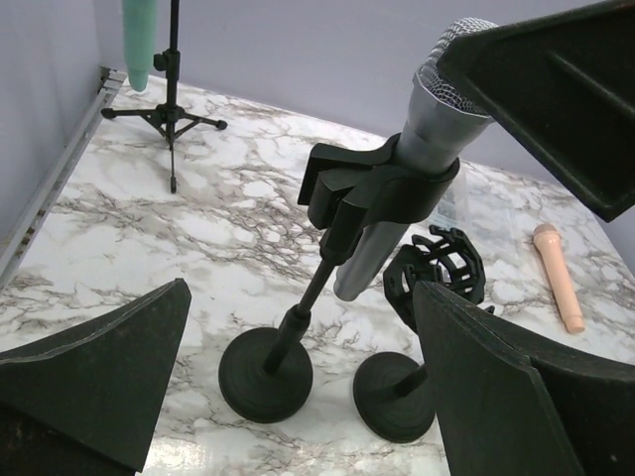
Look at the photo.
- Are my fingertips within 38 cm of the empty shock mount at pixel [442, 262]? (Y/N)
(Use "can't see it" if it's out of view.)
- Y
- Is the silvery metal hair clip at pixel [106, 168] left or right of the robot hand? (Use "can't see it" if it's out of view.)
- can't see it
- Point to a microphone, then give the depth in centimeters. (Use "can't see it" if it's out of view.)
- [437, 130], 20.0 cm
- Is 5 cm more than the distance from the fingertips to the clip at pixel [382, 189]? (Y/N)
(Use "can't see it" if it's out of view.)
- N
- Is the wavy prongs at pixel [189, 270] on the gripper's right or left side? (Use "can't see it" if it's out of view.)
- can't see it
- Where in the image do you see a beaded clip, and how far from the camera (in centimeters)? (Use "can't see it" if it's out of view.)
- can't see it
